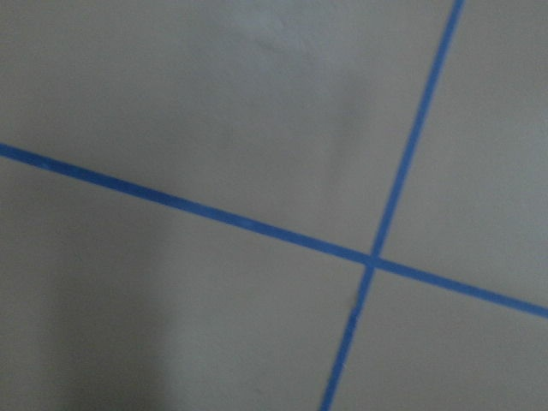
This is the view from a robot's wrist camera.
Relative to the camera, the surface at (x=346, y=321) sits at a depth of 36 cm.
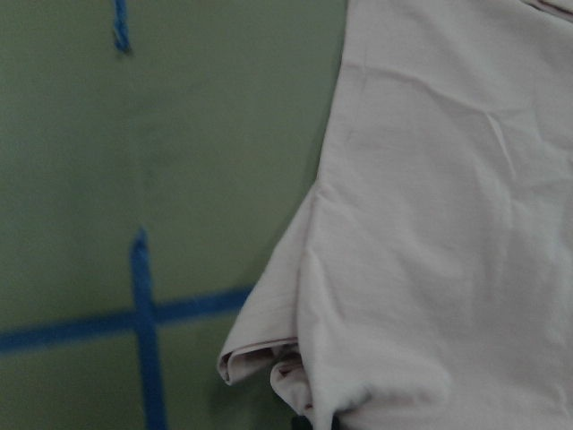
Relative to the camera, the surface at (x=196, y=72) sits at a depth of 24 cm.
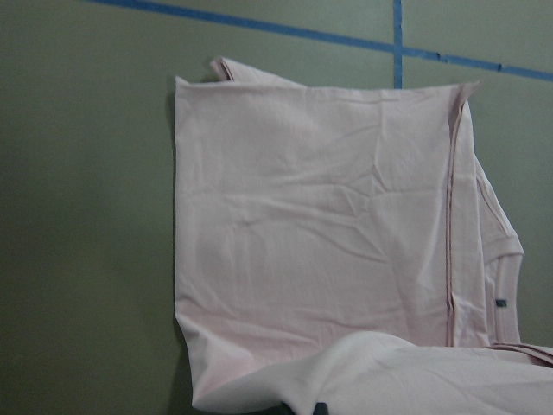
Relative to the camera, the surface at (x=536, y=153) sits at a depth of 46 cm.
